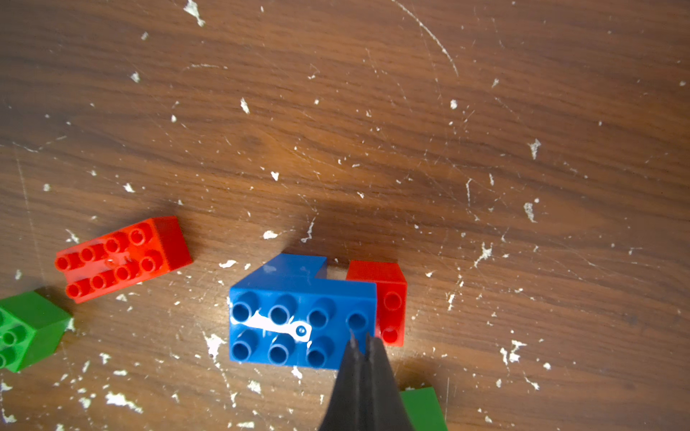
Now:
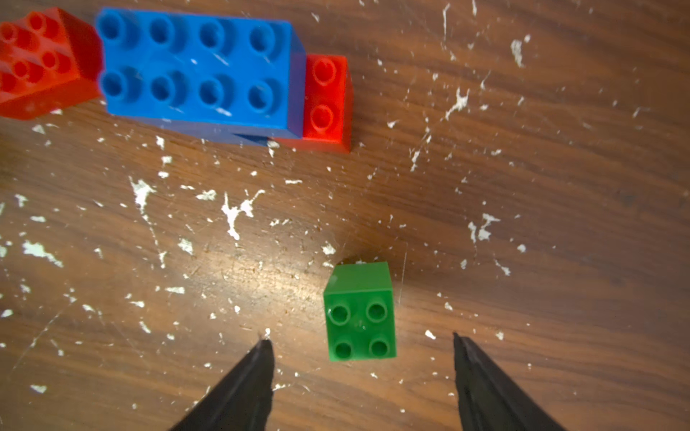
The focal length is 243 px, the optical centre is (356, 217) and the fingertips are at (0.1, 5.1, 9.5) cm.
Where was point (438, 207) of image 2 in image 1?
[473, 338]
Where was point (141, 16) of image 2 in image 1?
[264, 303]
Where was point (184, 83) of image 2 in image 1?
[295, 348]
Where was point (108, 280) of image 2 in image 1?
[184, 421]
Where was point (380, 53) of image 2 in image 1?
[416, 219]
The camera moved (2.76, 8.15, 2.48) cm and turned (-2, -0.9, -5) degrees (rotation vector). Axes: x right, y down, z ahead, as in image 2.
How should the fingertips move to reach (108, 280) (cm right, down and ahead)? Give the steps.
In image 1: (184, 421)
Lens distortion: small, but non-square pixels can throw off triangulation
Depth ≈ 15.5 cm
Right of the camera ≈ -16.0 cm
Down from the camera ≈ 3.8 cm
From the fingertips = (right, down, depth) - fingertips = (-16.0, 3.8, 15.5) - (0.1, 5.1, 9.5) = (-16.1, -1.3, 6.0) cm
Between the fingers? no
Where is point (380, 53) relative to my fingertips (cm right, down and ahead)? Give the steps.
In image 1: (416, 219)
Lens distortion: small
Corrected for the turn = (416, 219) rotated by (2, 0.9, 5) degrees = (420, 216)
Parallax in y = 216 - 53 = 163 px
Pixels from centre = 216 - 217 = -1 px
Depth = (focal length × move down - pixels from centre × move ahead) / parallax = (243 × 8.15 - (-1) × 2.48) / 163 = (1980.45 - (-2.48)) / 163 = 1982.93 / 163 = 12.2 cm
Right of the camera ≈ 1.2 cm
Down from the camera ≈ -7.8 cm
From the fingertips = (right, down, depth) - fingertips = (1.2, -7.8, 12.2) - (0.1, 5.1, 9.5) = (1.1, -12.9, 2.7) cm
Between the fingers? no
